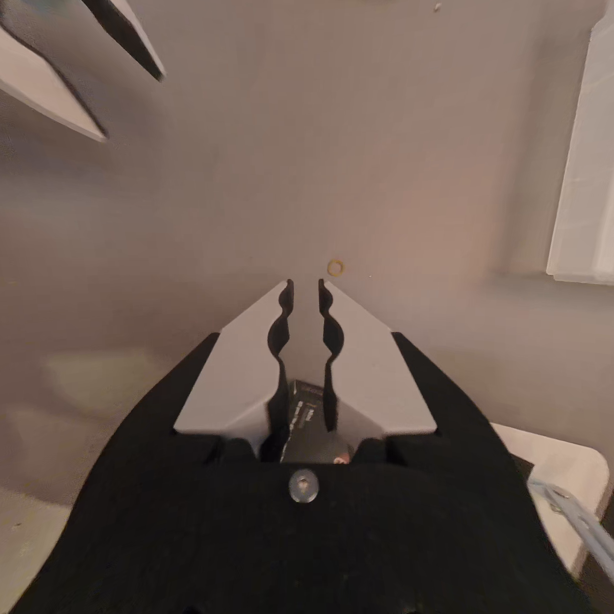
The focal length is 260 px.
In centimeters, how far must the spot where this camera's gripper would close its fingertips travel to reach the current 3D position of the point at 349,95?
15.2

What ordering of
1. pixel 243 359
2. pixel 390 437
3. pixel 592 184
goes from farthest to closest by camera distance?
pixel 592 184 → pixel 243 359 → pixel 390 437

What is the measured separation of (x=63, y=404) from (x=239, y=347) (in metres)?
0.216

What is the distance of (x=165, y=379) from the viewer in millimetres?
76

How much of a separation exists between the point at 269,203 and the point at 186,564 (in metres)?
0.198

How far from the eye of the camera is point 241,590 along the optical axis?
1.49 inches

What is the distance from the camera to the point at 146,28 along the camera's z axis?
181 mm

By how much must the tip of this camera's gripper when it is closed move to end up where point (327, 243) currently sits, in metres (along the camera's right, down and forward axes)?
(0.016, -0.035, 0.051)

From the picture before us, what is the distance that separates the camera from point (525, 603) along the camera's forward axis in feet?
0.122

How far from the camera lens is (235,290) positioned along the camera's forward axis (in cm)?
20.3

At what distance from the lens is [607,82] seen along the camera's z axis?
0.175m

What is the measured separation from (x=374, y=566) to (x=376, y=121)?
9.55 inches

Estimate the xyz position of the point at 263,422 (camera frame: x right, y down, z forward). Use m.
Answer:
(-0.012, 0.031, 0.068)

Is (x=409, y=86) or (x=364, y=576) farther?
(x=409, y=86)

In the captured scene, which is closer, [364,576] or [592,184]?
[364,576]

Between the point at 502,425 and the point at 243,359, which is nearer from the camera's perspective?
the point at 243,359

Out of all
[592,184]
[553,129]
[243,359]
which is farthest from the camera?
[553,129]

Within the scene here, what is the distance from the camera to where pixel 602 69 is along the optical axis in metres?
0.179

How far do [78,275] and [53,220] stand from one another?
0.042 m

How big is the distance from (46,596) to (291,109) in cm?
24.7

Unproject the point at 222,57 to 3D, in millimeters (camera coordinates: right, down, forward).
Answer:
(-61, -180, 186)

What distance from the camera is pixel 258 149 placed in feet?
0.635

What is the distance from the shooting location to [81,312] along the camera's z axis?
0.649 ft

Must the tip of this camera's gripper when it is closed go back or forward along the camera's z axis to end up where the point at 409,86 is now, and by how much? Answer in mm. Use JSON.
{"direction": "forward", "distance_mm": 42}

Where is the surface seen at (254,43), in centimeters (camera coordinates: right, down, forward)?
(-3.8, -19.0, 18.6)

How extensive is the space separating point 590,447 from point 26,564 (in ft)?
1.640

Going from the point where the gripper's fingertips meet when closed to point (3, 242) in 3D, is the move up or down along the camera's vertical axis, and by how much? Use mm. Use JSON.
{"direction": "up", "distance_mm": 33}
